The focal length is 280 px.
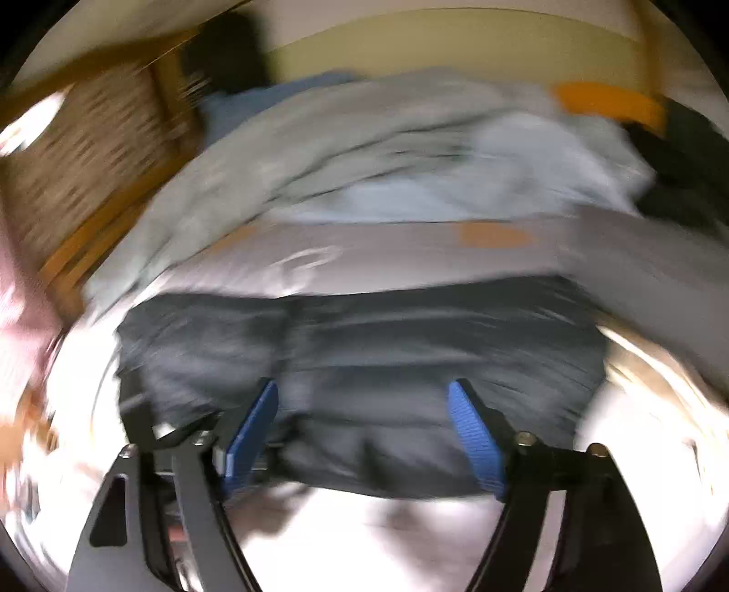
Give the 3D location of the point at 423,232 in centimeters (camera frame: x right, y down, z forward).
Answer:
(10.3, -12.6, 46.0)

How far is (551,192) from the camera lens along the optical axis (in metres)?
0.415

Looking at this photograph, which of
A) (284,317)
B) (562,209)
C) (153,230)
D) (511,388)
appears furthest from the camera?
(153,230)

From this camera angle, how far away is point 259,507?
19.6 centimetres

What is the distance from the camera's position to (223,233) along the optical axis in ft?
2.157

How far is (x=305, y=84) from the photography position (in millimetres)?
757

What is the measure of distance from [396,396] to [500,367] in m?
0.084

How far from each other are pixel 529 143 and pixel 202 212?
0.805m

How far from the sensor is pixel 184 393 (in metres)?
0.250

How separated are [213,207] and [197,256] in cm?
14.0

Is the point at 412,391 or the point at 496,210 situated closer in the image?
the point at 412,391

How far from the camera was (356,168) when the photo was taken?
584mm

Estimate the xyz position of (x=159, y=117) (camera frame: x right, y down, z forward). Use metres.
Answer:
(-0.956, -0.889, 0.811)

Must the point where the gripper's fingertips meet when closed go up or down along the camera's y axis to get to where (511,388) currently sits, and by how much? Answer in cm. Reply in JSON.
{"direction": "down", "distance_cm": 2.4}

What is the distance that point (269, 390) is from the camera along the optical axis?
97 millimetres

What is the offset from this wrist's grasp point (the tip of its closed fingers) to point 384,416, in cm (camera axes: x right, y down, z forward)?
(1.4, 4.5, 6.6)

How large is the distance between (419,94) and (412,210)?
36.5 centimetres

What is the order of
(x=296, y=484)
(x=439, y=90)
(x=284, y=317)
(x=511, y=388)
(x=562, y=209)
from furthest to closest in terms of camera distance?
(x=439, y=90) → (x=562, y=209) → (x=284, y=317) → (x=296, y=484) → (x=511, y=388)

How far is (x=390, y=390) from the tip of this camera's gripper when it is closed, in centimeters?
8.9

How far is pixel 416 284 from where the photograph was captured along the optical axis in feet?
1.219

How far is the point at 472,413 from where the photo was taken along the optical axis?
3.30 inches

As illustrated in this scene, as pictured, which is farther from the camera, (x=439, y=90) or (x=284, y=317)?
(x=439, y=90)

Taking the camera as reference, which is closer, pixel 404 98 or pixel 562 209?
pixel 562 209

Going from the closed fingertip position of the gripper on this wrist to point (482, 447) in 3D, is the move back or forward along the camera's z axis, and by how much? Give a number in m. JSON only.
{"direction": "back", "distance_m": 0.056}

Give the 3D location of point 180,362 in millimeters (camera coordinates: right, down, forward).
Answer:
(-218, 66, 278)

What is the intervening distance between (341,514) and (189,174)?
2.988ft

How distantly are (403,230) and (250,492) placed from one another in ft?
1.487
